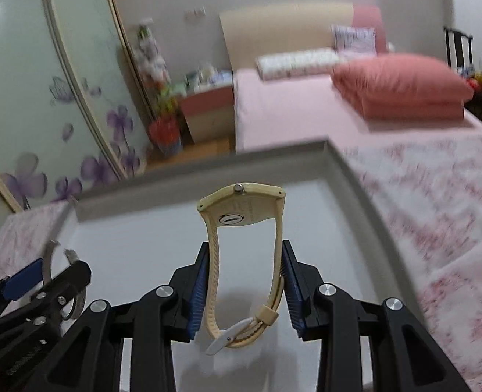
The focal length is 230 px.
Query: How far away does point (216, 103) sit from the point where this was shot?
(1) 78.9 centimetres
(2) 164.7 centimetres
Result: (2) 164.7 centimetres
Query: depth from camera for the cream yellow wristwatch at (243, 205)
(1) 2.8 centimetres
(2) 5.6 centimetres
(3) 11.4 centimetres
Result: (3) 11.4 centimetres
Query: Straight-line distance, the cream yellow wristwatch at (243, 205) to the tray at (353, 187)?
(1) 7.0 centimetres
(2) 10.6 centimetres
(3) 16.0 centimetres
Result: (2) 10.6 centimetres
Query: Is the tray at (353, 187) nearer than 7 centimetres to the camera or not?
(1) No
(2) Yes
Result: (1) No
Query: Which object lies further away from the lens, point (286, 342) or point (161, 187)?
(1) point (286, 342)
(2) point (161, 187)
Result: (2) point (161, 187)
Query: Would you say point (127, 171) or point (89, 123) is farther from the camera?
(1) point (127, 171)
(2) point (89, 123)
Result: (1) point (127, 171)
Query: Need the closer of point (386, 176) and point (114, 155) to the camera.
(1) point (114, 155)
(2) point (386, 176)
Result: (2) point (386, 176)
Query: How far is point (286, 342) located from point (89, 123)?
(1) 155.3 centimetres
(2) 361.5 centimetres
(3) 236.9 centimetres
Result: (1) 155.3 centimetres
